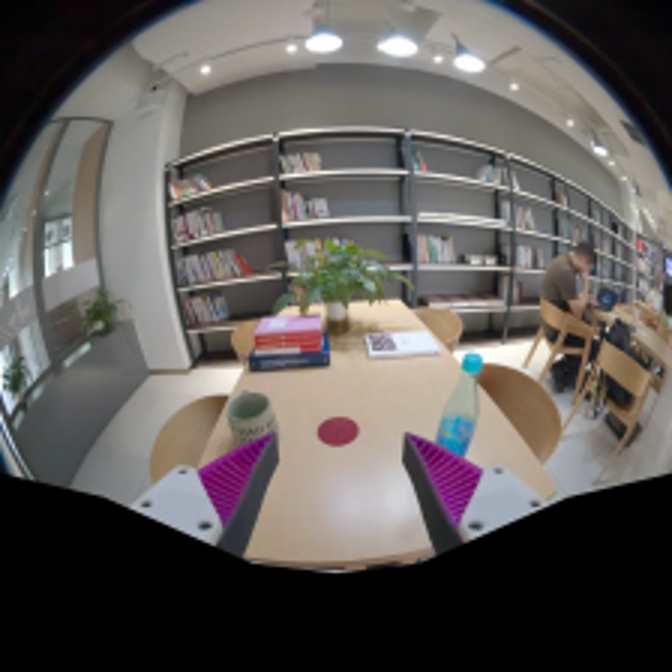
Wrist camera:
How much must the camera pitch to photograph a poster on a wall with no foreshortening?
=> About 23°.
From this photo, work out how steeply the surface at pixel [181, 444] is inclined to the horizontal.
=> About 63°.
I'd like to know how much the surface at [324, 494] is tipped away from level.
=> About 0°.
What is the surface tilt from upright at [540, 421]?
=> About 21°.
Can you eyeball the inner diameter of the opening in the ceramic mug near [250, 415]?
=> About 3.5 in.
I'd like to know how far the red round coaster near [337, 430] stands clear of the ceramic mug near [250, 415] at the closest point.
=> About 3.4 in.
